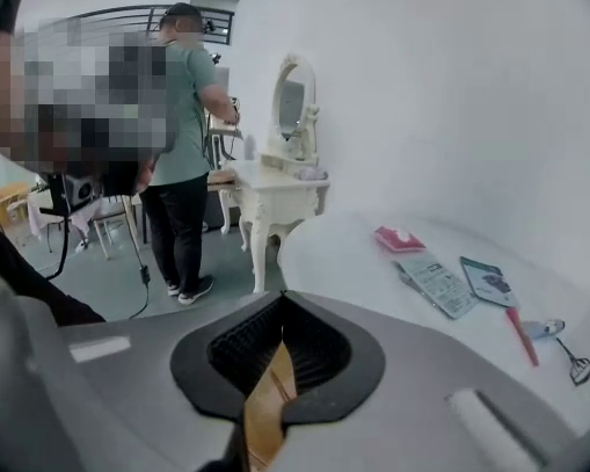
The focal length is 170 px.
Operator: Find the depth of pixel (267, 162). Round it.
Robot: 129 cm.
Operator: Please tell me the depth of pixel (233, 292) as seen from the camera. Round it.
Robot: 120 cm.
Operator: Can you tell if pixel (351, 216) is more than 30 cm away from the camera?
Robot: Yes.
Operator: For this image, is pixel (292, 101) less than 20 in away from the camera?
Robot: No.
